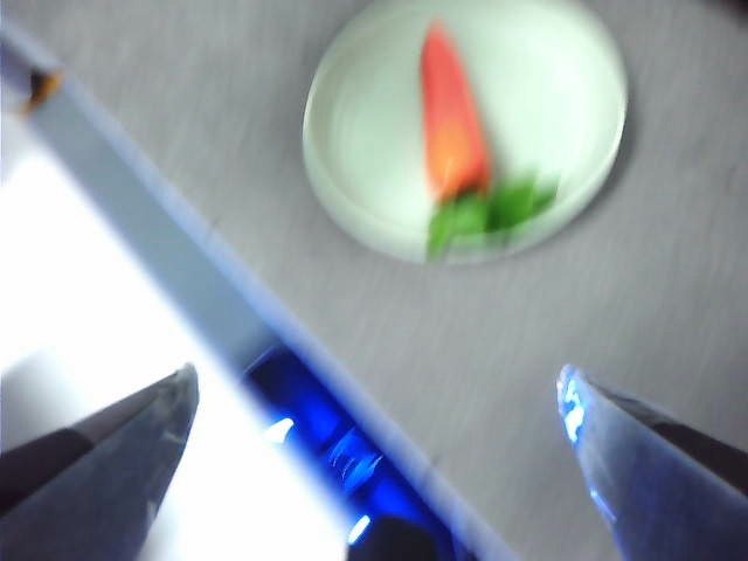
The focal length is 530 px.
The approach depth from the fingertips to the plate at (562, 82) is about twenty-five centimetres.
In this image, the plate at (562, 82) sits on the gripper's right.
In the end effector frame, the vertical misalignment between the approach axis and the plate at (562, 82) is seven centimetres up.
